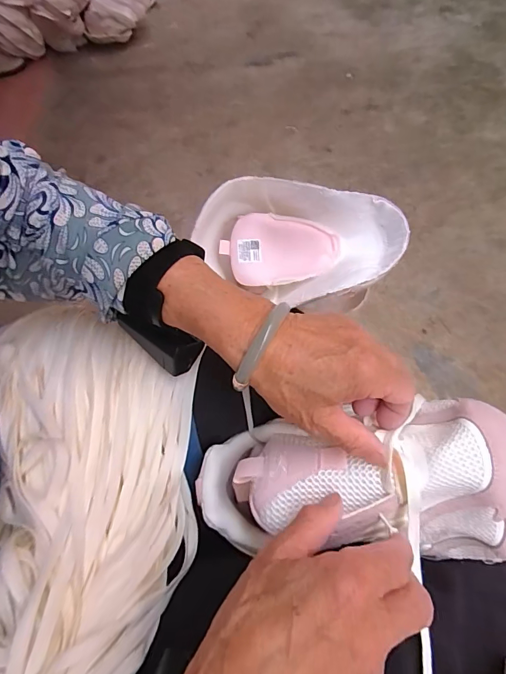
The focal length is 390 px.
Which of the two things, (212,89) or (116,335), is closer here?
(116,335)

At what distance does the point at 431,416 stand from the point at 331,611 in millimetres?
154

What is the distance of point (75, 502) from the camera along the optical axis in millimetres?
296

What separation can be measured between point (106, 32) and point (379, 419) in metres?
1.81

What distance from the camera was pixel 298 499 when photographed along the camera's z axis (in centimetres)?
28.2

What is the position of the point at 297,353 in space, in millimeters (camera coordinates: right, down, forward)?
(30, 7, 247)

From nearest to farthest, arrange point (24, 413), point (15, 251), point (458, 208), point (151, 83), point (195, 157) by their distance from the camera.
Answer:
point (15, 251) → point (24, 413) → point (458, 208) → point (195, 157) → point (151, 83)

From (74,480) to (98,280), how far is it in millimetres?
138

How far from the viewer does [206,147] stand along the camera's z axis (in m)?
1.08

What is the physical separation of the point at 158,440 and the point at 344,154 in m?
1.05

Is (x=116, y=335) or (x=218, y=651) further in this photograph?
(x=116, y=335)

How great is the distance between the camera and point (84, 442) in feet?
1.04

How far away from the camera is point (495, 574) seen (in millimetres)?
384

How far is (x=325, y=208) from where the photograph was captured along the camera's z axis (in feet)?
1.25

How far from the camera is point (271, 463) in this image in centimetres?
30.1

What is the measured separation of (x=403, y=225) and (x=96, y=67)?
5.304 feet

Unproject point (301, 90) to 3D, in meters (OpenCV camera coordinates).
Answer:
(0.159, -0.828, 1.139)

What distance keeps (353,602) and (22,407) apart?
10.50 inches

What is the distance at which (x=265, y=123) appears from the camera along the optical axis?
112.0cm

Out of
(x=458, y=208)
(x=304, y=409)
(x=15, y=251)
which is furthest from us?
(x=458, y=208)

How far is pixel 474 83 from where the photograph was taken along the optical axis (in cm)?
109.0

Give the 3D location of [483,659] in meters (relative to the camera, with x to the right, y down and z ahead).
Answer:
(0.174, 0.233, 0.320)

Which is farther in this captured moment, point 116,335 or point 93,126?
point 93,126
